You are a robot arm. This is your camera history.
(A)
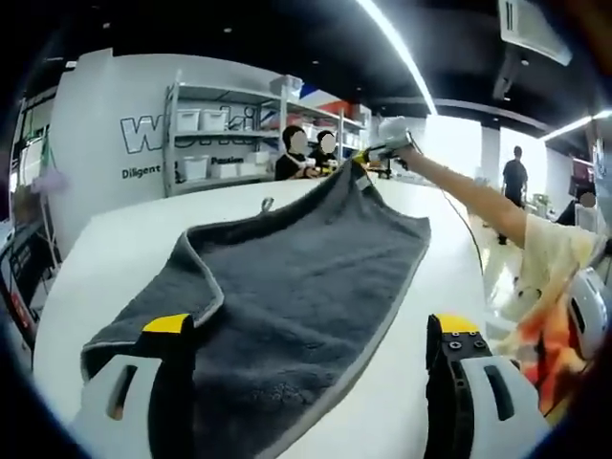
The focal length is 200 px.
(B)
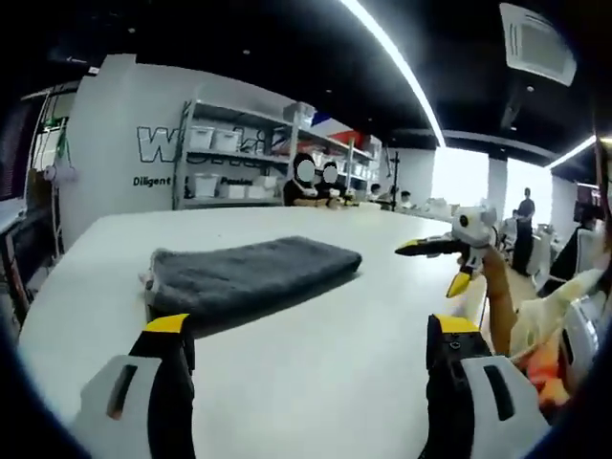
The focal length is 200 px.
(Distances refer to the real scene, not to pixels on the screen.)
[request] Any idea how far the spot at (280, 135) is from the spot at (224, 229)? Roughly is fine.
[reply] 10ft
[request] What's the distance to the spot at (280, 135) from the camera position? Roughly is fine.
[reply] 10ft
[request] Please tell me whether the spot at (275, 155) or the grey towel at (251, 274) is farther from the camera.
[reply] the spot at (275, 155)
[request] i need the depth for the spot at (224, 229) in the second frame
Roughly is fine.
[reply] 2ft
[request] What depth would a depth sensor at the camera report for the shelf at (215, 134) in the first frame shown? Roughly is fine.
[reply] 6ft
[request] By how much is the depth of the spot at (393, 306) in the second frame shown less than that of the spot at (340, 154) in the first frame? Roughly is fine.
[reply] 11ft
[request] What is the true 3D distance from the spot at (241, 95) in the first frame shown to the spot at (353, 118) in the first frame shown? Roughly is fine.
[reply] 11ft
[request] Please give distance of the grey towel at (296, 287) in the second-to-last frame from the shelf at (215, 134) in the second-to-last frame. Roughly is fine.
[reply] 7ft
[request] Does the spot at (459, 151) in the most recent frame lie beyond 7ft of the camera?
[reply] yes
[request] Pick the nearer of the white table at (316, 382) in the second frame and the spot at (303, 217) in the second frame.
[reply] the white table at (316, 382) in the second frame
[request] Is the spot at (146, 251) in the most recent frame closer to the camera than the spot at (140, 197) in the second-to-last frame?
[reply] yes
